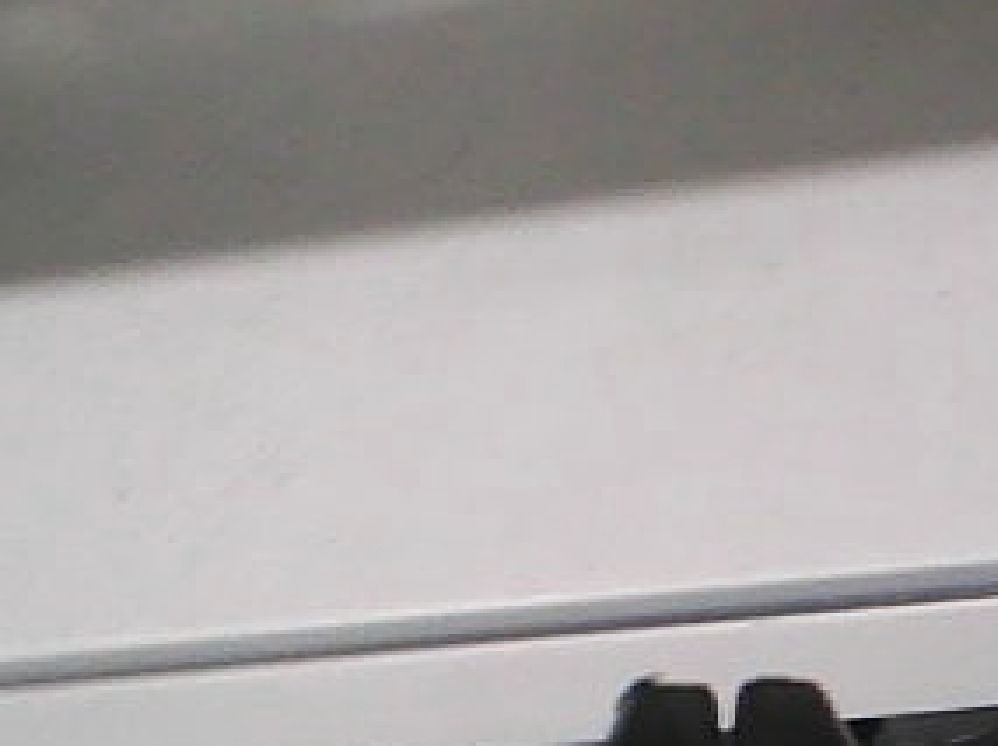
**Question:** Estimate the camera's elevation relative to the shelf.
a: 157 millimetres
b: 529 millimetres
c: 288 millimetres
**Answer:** c

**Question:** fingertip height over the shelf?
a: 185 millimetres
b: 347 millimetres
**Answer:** a

